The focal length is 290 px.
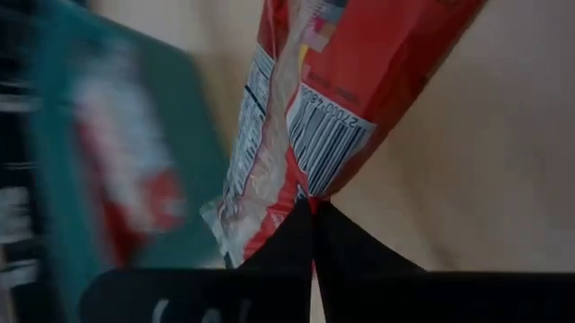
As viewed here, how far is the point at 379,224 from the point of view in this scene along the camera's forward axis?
0.674ft

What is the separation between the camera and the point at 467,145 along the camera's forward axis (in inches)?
6.67

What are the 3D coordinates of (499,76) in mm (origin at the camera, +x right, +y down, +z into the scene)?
(115, -48, 158)

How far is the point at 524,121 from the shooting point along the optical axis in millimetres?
152

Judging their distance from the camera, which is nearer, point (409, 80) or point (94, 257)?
point (409, 80)

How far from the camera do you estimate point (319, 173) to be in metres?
0.10

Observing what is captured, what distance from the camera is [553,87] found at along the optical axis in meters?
0.14

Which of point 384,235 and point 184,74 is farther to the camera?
point 184,74

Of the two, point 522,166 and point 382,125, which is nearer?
point 382,125

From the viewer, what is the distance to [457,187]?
17.4 centimetres

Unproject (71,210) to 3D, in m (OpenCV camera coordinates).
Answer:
(-0.249, 0.053, 0.329)

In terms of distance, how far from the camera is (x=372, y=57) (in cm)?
8.1

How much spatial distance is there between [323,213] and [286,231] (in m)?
0.02

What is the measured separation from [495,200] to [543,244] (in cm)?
3.0

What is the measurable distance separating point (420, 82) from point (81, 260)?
37.9 cm

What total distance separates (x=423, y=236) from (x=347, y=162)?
0.13 m

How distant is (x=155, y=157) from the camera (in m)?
0.25

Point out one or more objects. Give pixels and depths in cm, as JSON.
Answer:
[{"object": "barcode", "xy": [310, 190], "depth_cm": 9.9}]
